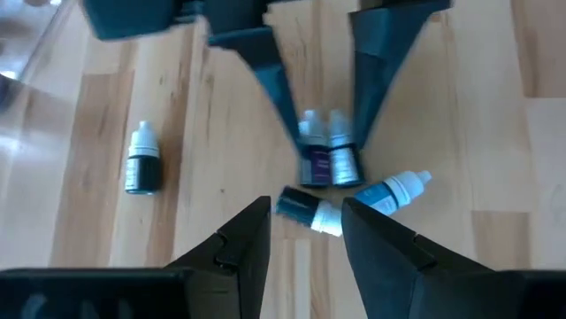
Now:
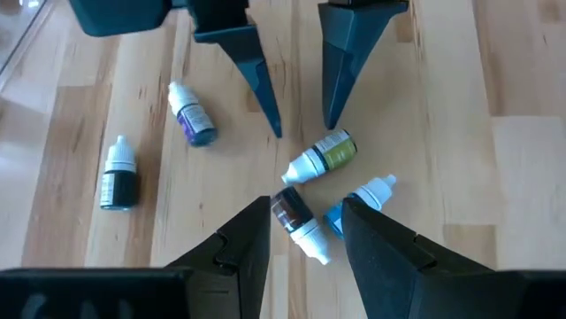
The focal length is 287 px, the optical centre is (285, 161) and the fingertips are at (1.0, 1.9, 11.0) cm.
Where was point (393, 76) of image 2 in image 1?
[420, 63]
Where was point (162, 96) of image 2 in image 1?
[183, 82]
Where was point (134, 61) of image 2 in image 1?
[155, 48]
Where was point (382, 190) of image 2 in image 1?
[413, 184]
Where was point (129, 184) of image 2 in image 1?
[152, 169]
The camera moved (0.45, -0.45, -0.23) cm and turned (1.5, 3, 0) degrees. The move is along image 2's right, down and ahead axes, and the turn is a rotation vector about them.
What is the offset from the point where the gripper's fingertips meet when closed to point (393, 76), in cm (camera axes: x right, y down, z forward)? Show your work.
Same point in image 1: (420, 63)
Lens distortion: small
Corrected for the turn = (420, 63) rotated by (-1.5, -3, 0) degrees = (401, 73)
Parallax in x = 401 − 393 = 8 px, too small to triangulate
Depth ≈ 20.1 cm
Right of the camera = (x − centre x) × depth ÷ focal length = (393 − 285) × 20.1 ÷ 287 = 7.6 cm
Down from the camera = (y − centre y) × depth ÷ focal length = (76 − 161) × 20.1 ÷ 287 = -6.0 cm
Offset = (right, down, depth) − fingertips = (7.6, -6.0, 20.1) − (1.0, 1.9, 11.0) = (6.6, -7.9, 9.1) cm
Between the fingers? no
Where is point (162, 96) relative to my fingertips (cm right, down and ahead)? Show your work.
Same point in image 1: (183, 82)
Lens distortion: small
Corrected for the turn = (183, 82) rotated by (-1.5, -3, 0) degrees = (167, 89)
Parallax in y = 89 − 96 = -7 px, too small to triangulate
Depth ≈ 20.9 cm
Right of the camera = (x − centre x) × depth ÷ focal length = (162 − 285) × 20.9 ÷ 287 = -9.0 cm
Down from the camera = (y − centre y) × depth ÷ focal length = (96 − 161) × 20.9 ÷ 287 = -4.7 cm
Offset = (right, down, depth) − fingertips = (-9.0, -4.7, 20.9) − (1.0, 1.9, 11.0) = (-10.0, -6.6, 9.9) cm
Between the fingers? no
